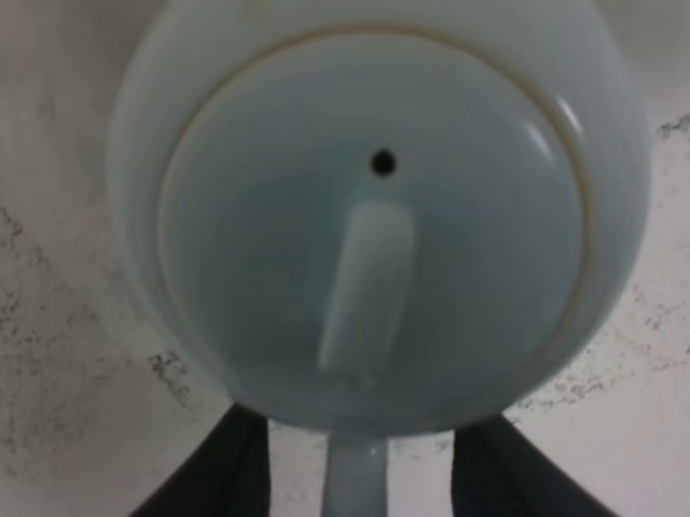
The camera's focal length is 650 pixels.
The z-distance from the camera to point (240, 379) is 7.9 centimeters.
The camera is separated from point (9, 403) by 17.7 centimeters.
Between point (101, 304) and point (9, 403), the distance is 4.3 centimeters.
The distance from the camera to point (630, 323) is 15.7 centimeters.
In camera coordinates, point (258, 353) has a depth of 7.6 centimeters.
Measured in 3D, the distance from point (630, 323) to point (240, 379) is 11.1 centimeters.
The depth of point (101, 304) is 16.3 centimeters.
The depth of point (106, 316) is 16.4 centimeters.
